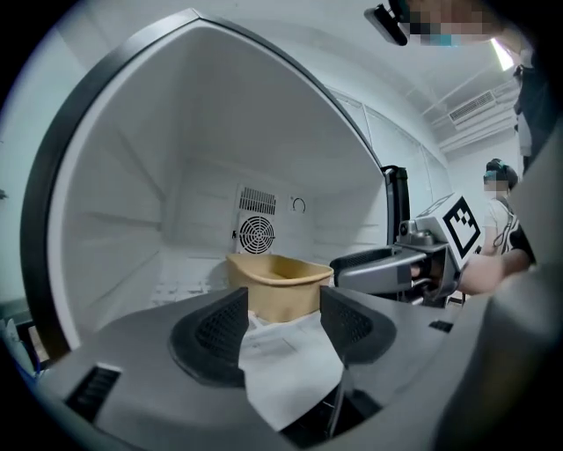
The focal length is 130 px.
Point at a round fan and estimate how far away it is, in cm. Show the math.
Position in the image: (257, 237)
Opposite edges: (239, 234), (274, 234)
Apparent size = 274 - 239 = 35 px
True size: about 7.8 cm
Distance from the camera = focal length * true size / apparent size = 130 * 7.8 / 35 = 29.0 cm
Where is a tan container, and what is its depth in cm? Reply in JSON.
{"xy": [282, 285], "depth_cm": 11.2}
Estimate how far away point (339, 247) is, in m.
0.317
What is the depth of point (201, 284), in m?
0.211
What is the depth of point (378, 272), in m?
0.105
